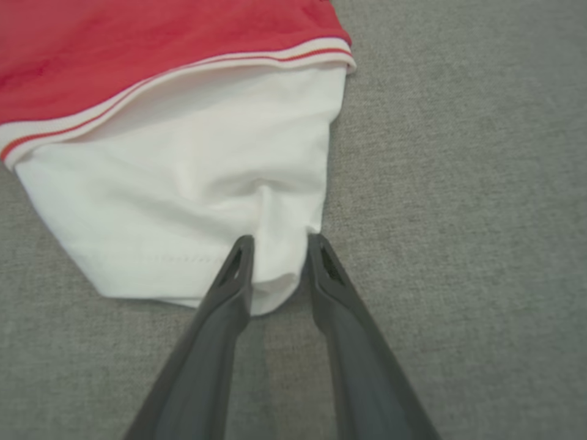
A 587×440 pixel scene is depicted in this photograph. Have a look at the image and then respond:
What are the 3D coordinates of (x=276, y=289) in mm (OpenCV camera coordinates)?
(-5, 21, 90)

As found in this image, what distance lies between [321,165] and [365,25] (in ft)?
0.299

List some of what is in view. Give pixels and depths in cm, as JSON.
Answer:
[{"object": "white sleeve", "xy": [184, 201], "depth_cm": 9.9}]

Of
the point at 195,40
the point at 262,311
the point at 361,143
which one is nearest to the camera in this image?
the point at 262,311

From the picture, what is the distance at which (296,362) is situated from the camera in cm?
8.8

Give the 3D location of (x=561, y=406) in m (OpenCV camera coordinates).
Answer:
(0.073, 0.051, 0.083)

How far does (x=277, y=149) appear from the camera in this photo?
0.106m

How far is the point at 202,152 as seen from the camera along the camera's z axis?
11.0cm

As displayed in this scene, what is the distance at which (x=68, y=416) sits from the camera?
0.084 m

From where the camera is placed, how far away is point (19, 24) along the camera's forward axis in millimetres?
163

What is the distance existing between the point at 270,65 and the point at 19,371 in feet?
0.457

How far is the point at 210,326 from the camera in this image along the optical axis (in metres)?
0.067

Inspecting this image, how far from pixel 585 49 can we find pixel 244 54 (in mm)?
152

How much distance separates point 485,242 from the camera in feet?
0.327

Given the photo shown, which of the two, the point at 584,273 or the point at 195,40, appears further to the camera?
the point at 195,40

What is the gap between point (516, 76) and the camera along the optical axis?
0.422ft

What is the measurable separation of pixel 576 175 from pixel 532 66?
0.055m
